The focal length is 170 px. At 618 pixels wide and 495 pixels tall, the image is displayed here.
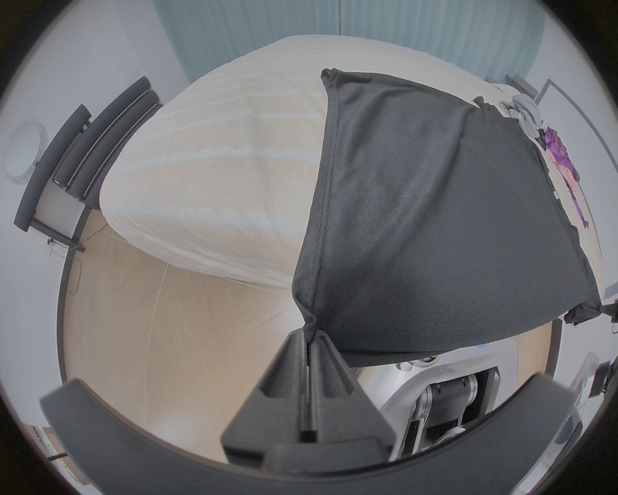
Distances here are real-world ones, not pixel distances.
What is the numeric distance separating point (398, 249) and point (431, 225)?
4.0 cm

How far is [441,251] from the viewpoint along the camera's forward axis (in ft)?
0.385

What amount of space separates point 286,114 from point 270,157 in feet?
0.289

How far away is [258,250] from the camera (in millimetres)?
168

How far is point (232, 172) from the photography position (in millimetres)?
155

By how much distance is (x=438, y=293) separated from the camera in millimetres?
113

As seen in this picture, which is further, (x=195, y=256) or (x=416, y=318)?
(x=195, y=256)

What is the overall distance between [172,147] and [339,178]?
10.00 inches

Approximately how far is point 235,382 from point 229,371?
1.61 inches

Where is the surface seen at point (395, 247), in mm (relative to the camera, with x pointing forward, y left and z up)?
(120, -68, 0)

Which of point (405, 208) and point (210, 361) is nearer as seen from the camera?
point (405, 208)

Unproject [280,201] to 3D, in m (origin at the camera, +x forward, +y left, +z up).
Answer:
(0.143, 0.024, 0.040)

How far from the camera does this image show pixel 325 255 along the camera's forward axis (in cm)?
11.9

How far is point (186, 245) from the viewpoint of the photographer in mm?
213

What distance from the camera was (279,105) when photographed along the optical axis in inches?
7.74

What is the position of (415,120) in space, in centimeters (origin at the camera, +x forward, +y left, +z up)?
(15.1, -13.1, 15.5)

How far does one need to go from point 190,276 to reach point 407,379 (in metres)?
0.718

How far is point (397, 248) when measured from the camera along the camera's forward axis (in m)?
0.120

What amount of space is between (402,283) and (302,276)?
7.6cm

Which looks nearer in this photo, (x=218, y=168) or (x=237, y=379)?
(x=218, y=168)

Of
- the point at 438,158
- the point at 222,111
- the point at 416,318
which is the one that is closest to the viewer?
the point at 416,318

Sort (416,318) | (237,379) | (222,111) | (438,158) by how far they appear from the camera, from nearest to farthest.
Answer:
(416,318), (438,158), (222,111), (237,379)

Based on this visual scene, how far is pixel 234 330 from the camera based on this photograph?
48.7 centimetres
